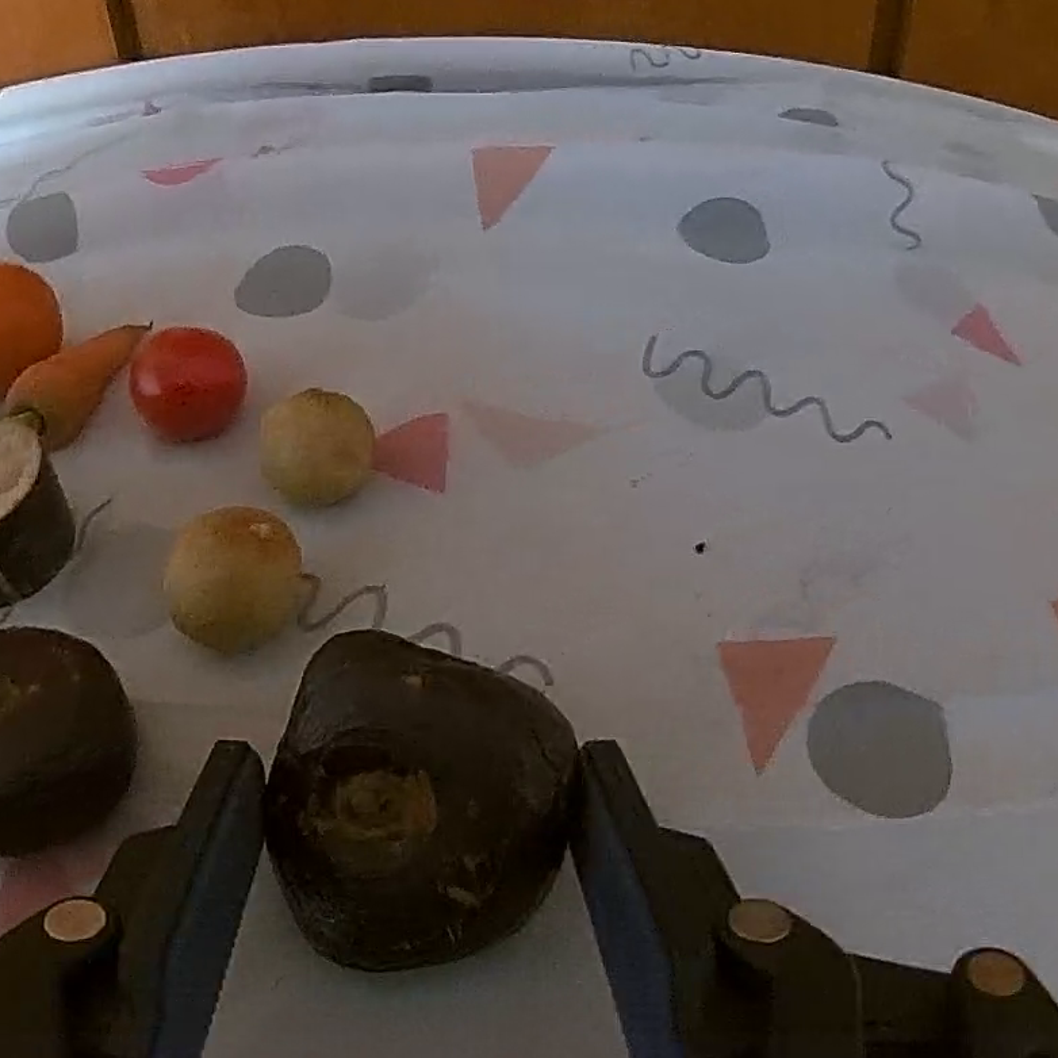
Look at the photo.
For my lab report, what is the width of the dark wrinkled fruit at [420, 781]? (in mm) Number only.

40

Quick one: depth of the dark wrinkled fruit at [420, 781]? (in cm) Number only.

10.0

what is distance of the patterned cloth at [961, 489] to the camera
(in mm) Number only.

171

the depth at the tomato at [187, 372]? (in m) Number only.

0.190

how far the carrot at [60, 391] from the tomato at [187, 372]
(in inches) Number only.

1.5

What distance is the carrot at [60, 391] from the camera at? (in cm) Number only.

19.7

